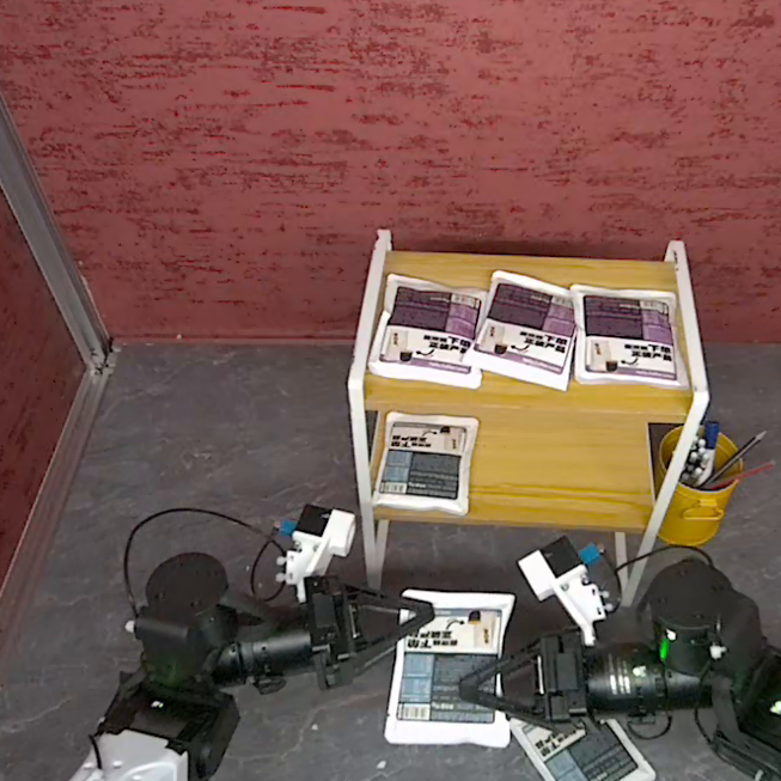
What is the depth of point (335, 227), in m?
1.111
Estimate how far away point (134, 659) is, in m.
0.938
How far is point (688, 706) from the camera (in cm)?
62.9
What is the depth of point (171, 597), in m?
0.621
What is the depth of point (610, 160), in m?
1.036
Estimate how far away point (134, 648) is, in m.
0.941
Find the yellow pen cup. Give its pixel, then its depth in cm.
(709, 463), 98.7 cm
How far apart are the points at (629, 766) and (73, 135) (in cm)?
93.4
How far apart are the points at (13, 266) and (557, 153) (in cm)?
68.1
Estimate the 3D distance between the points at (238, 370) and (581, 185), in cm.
53.0
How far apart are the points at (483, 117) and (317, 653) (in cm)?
63.8
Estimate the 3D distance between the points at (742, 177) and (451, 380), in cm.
53.7
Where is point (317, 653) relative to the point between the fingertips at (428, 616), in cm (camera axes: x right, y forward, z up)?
-8.0, -7.3, -1.2
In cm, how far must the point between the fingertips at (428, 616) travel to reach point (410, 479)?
18.5
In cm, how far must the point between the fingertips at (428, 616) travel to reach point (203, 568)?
19.2
